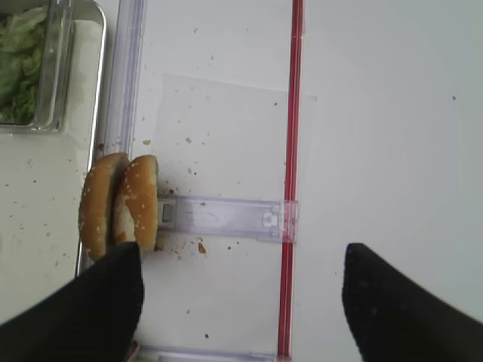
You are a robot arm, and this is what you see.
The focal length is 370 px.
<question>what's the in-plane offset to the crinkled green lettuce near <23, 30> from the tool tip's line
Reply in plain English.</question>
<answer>Jog 21.0 cm left and 6.7 cm up.</answer>
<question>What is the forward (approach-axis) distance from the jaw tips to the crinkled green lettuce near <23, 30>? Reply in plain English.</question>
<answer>About 28.3 cm.</answer>
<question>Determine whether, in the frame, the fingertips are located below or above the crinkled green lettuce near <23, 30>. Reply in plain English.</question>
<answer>In the frame, the fingertips are below the crinkled green lettuce near <23, 30>.</answer>
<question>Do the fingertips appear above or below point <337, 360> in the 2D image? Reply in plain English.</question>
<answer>In the 2D image, the fingertips are above point <337, 360>.</answer>
